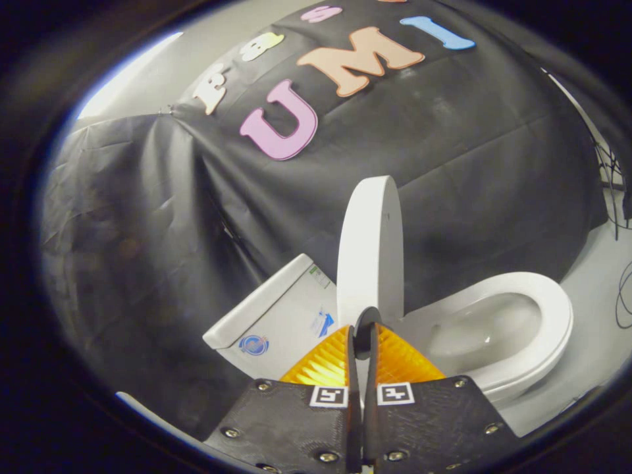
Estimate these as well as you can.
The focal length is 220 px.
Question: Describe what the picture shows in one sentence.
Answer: A wide-angle view past a gripper with yellow-orange fingers shows a white toilet in front of a black sheet decorated with colourful letters.

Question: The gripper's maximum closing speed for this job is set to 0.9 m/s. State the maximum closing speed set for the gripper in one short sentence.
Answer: The gripper's maximum closing speed is 0.9 m/s.

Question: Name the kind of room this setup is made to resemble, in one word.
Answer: Bathroom

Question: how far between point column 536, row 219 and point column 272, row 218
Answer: Roughly 0.977 m.

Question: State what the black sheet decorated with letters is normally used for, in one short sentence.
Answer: A sheet like this is normally used as a backdrop or to cover what is behind it.

